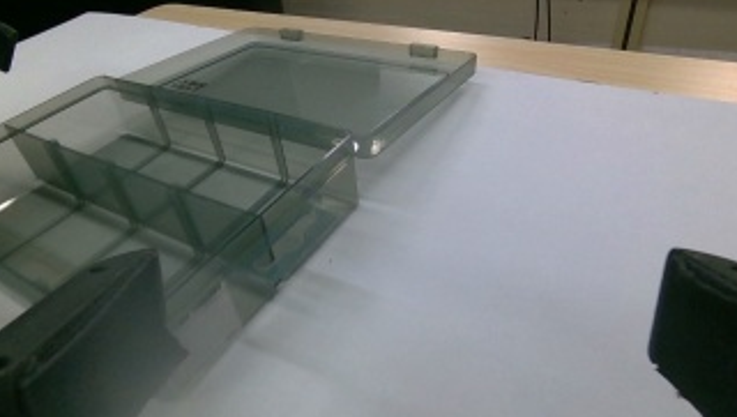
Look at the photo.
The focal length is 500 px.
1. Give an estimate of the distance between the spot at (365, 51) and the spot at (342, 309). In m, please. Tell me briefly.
About 0.253 m apart.
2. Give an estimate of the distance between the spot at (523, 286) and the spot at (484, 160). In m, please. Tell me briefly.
About 0.089 m apart.
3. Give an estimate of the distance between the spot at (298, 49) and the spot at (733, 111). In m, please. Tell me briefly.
About 0.301 m apart.
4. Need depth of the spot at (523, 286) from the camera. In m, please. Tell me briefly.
Roughly 0.197 m.
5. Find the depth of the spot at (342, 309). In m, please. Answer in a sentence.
Its depth is about 0.199 m.
